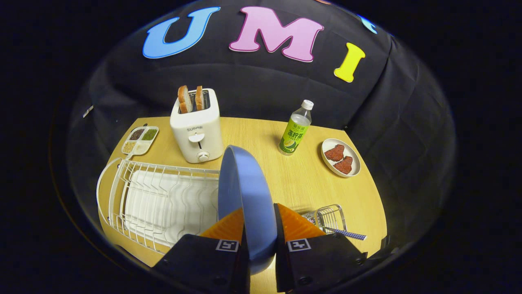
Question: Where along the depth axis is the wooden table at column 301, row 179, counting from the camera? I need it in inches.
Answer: 15.0

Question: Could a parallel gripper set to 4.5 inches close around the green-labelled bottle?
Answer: yep

